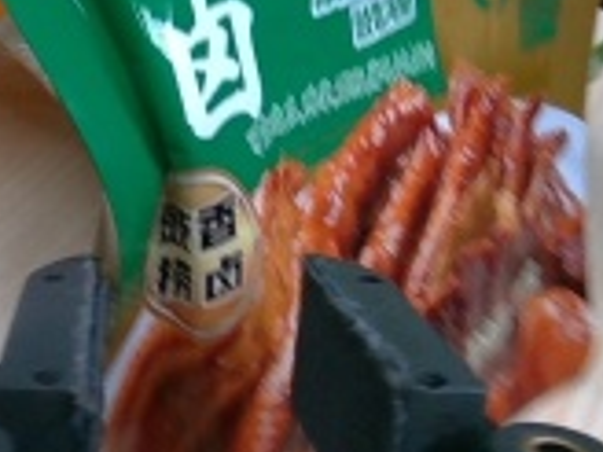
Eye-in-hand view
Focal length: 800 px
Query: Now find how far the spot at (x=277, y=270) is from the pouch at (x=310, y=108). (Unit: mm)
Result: About 29 mm
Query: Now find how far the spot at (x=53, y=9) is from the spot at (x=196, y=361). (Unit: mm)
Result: About 60 mm
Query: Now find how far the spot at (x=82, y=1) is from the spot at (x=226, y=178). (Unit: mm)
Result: About 35 mm
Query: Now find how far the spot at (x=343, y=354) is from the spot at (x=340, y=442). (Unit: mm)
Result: About 10 mm
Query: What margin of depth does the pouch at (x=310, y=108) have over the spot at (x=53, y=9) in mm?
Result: About 34 mm
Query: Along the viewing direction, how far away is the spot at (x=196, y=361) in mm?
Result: About 130 mm
